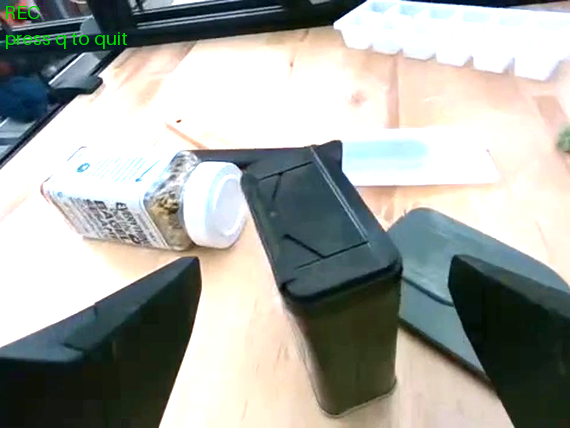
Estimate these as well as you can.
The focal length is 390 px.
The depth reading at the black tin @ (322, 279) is 95 millimetres.
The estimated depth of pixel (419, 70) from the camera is 310 millimetres.
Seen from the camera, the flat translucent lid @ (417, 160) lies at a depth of 226 millimetres.
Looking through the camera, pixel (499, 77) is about 283 millimetres away.
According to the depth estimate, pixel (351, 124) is 275 millimetres from the camera.
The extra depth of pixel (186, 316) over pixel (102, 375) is 35 millimetres.
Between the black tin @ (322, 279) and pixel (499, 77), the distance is 267 millimetres.
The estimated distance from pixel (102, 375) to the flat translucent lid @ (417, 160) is 204 millimetres.
